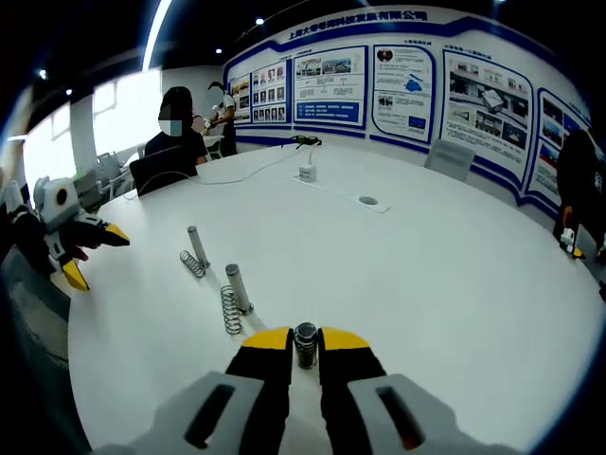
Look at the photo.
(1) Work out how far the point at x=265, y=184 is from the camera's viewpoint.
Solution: 477 mm.
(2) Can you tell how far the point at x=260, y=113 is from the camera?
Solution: 3083 mm.
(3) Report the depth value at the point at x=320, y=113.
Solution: 2281 mm.
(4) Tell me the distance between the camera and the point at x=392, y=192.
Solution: 452 mm.
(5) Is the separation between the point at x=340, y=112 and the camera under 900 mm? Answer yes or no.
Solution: No.
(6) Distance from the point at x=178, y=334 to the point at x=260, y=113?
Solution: 3785 mm.
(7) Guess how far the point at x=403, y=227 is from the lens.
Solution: 317 mm.
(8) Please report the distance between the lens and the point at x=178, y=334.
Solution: 149 mm.
